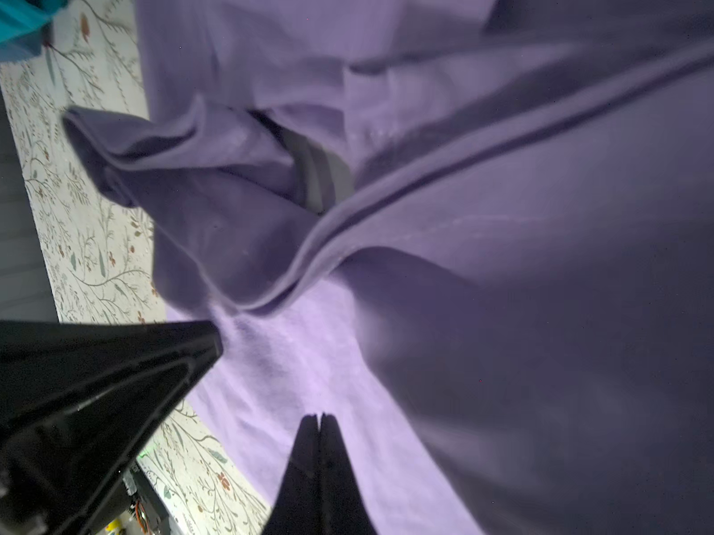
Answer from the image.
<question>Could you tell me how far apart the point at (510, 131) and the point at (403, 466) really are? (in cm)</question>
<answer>10.7 centimeters.</answer>
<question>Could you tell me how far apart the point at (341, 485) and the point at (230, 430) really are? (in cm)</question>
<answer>12.6 centimeters.</answer>
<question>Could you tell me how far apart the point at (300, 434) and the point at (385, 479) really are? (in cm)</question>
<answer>5.6 centimeters.</answer>
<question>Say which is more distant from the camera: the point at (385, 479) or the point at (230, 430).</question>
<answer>The point at (230, 430).</answer>
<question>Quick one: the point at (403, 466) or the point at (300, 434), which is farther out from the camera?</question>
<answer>The point at (403, 466).</answer>
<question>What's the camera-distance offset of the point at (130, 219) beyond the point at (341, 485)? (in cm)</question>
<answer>14.4 centimeters.</answer>
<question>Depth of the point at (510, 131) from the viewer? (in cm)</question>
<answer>5.7 centimeters.</answer>
